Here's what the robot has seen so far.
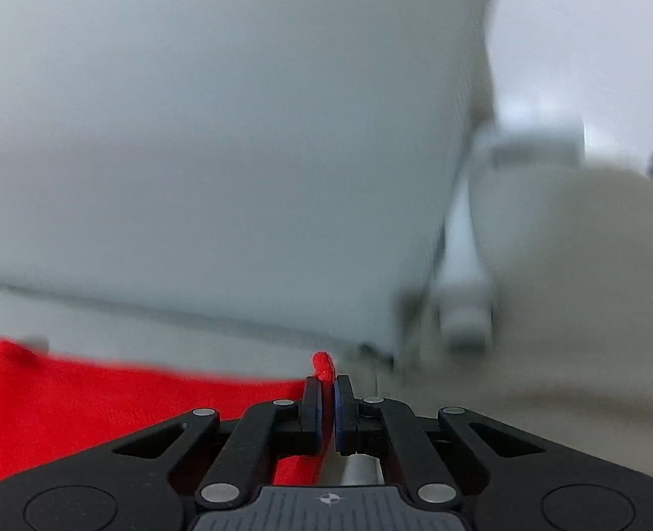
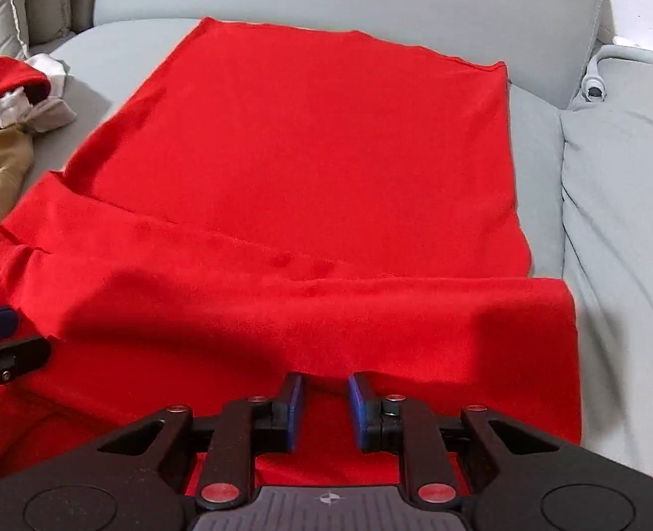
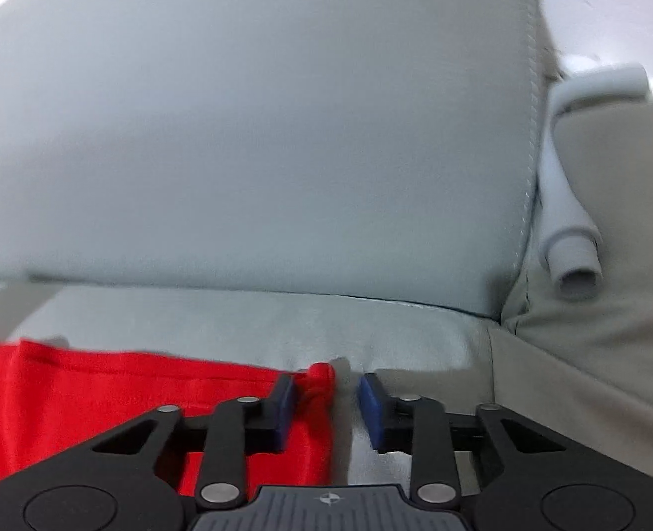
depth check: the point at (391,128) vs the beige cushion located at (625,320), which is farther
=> The point at (391,128).
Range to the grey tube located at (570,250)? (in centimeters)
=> Around 13.8 cm.
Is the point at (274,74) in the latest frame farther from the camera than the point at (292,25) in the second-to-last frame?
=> Nope.
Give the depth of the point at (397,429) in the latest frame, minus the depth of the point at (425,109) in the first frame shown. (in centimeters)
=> -13.7 cm.
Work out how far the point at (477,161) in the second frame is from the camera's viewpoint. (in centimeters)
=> Around 27.7 cm.
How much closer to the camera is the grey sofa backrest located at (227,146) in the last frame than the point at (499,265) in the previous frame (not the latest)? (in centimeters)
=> 3.4 cm.
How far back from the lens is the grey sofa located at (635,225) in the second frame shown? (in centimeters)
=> Around 22.8 cm.
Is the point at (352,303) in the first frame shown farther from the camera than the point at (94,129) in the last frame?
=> Yep.
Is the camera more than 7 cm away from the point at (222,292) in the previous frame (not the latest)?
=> Yep.
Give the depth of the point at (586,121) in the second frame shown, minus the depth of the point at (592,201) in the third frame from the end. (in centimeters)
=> 10.7 cm.
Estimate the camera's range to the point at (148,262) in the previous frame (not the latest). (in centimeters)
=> Around 18.4 cm.
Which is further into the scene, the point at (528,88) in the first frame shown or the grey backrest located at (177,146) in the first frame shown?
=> The point at (528,88) in the first frame shown.
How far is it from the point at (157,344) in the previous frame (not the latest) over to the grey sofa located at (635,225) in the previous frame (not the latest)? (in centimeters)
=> Around 35.2 cm.
